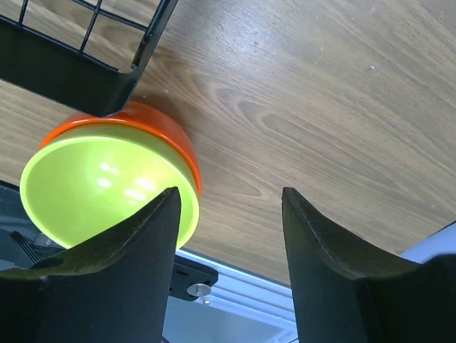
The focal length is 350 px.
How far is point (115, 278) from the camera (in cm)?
7.3
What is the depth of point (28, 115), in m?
0.275
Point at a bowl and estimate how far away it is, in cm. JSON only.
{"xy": [99, 172], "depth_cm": 25.8}
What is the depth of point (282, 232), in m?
0.376
